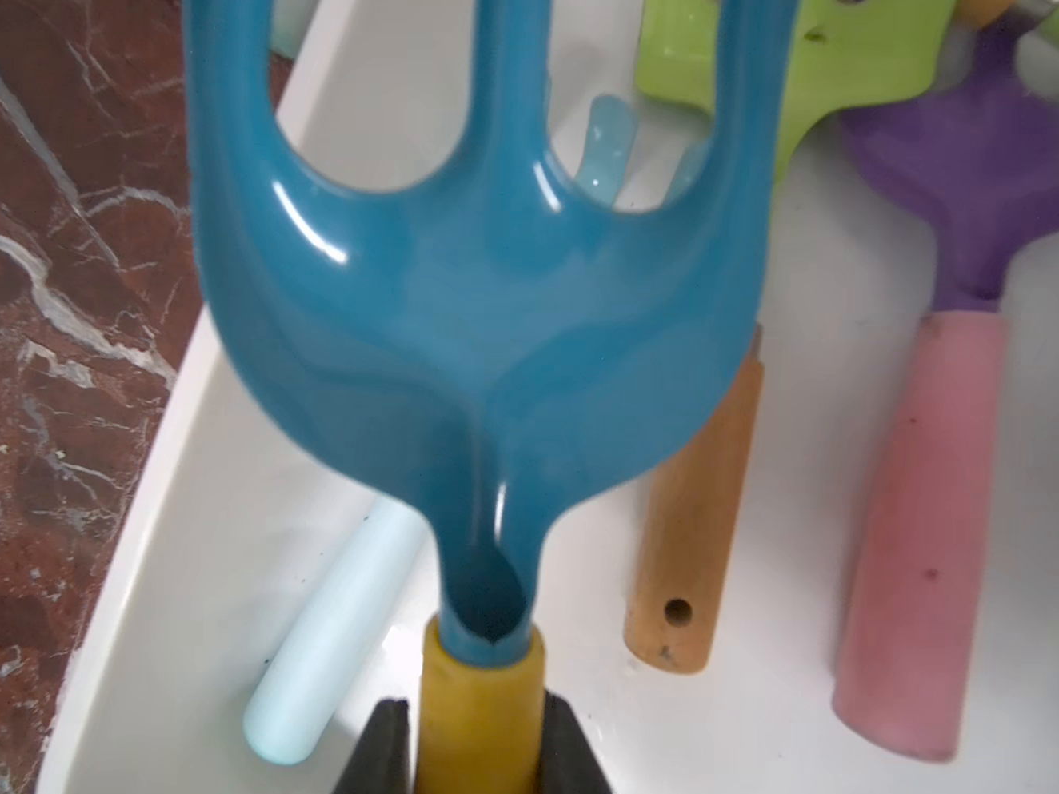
1. Could you tell me how long the pink handle at 908,640 is in the real world? Round it. Write numbers in words.
ten centimetres
2. Taking depth into account, what's the distance between the wooden handle at 700,480 and the pink handle at 908,640? Round it. Write numbers in words.
six centimetres
